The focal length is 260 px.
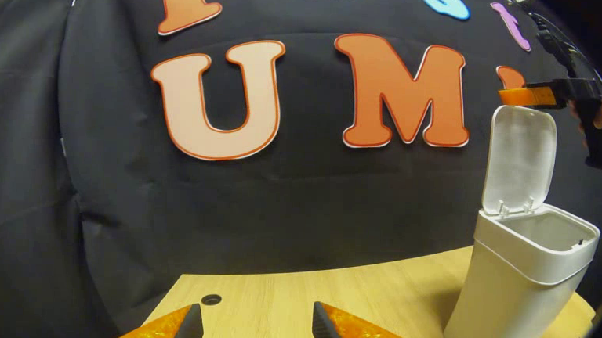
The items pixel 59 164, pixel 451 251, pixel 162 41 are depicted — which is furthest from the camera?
pixel 451 251

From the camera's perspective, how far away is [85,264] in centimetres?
39.4

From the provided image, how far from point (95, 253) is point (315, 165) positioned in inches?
23.32

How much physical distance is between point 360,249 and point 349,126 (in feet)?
1.20

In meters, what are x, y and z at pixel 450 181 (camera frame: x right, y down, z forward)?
(0.427, 0.024, 0.624)

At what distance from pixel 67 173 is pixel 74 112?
0.594 ft

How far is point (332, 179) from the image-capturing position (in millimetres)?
589

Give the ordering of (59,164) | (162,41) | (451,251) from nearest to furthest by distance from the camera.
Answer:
(59,164), (162,41), (451,251)

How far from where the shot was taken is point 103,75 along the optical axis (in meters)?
0.46

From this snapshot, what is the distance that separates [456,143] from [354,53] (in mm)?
367

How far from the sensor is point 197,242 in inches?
23.62

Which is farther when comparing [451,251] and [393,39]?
[451,251]

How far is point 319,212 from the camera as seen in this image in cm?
60.5

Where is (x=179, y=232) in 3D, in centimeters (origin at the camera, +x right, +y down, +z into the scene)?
(-32.3, 18.9, 59.0)

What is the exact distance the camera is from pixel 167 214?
57.8cm

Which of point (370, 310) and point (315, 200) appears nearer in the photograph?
point (370, 310)

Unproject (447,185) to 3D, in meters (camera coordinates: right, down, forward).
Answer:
(0.416, 0.034, 0.623)

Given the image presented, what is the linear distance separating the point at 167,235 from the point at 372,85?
684mm

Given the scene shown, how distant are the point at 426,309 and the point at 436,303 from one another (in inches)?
1.47

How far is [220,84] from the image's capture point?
52.6cm

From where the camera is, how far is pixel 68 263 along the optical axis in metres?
0.34

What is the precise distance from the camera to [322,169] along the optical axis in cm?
58.2
